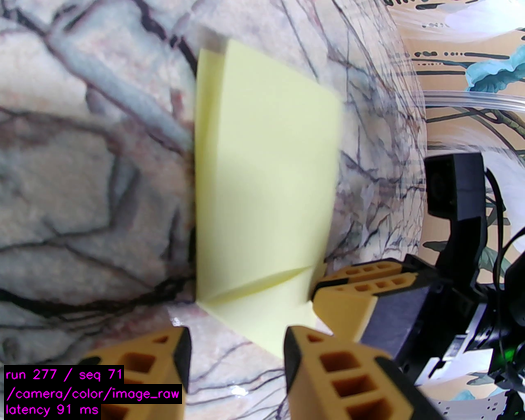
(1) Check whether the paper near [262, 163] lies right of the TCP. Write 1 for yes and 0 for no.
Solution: 1
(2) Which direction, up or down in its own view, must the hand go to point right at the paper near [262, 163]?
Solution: up
